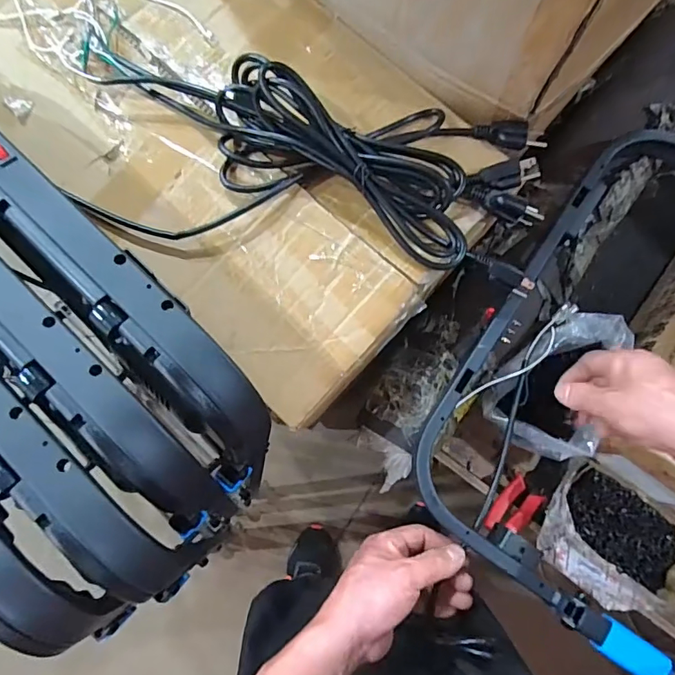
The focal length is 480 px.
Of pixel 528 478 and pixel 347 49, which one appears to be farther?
pixel 528 478

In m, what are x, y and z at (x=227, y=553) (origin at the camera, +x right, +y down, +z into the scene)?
(-0.288, 0.568, 1.262)

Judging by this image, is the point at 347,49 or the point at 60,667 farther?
the point at 60,667

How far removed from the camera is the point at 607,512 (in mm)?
638

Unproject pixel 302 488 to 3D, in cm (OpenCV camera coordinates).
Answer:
(-9.6, 41.3, 131.5)

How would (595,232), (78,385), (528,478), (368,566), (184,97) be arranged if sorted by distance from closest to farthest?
(78,385) < (368,566) < (184,97) < (595,232) < (528,478)

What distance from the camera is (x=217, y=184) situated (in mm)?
461

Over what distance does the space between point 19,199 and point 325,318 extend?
0.254 meters

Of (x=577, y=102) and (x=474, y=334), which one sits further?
(x=577, y=102)

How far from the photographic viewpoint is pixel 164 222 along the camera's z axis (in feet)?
1.526

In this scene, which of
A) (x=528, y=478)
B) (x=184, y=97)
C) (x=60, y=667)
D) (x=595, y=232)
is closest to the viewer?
(x=184, y=97)

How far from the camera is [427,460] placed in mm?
460

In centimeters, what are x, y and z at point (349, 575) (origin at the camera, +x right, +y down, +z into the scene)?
(1.0, 21.1, 42.5)

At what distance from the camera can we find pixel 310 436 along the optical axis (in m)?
1.324

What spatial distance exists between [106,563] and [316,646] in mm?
178

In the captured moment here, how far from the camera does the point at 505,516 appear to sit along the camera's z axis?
66.4 cm

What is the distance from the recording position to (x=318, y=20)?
506 millimetres

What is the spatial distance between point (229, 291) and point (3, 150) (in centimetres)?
19.8

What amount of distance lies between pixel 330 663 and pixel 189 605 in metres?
0.989

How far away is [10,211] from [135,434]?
18.7cm

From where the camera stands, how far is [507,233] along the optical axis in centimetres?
53.5

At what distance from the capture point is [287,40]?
50.1 cm

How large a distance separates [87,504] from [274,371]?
0.180 metres
